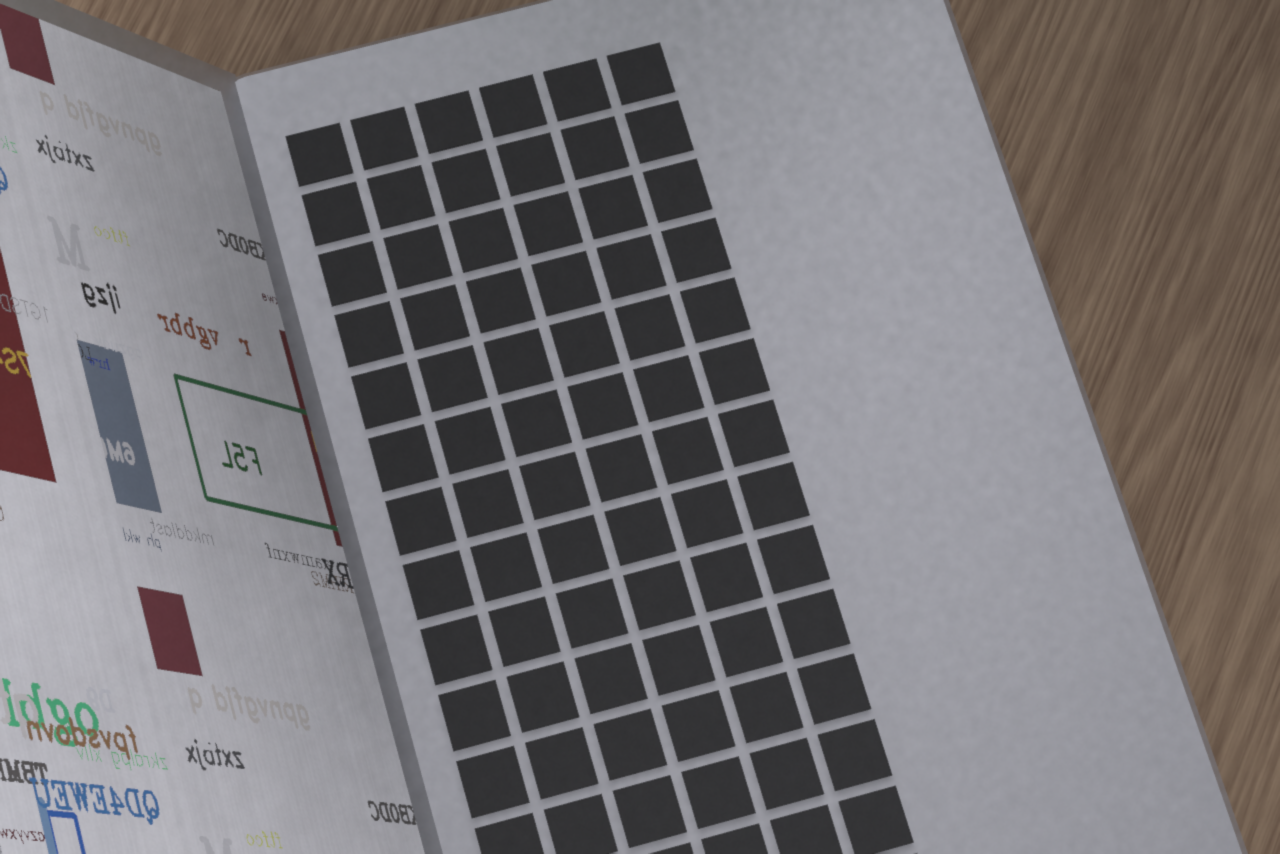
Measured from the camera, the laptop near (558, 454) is 37.3 inches away.
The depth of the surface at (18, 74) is 34.9 inches.
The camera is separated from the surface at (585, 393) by 37.5 inches.
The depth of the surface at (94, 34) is 36.6 inches.
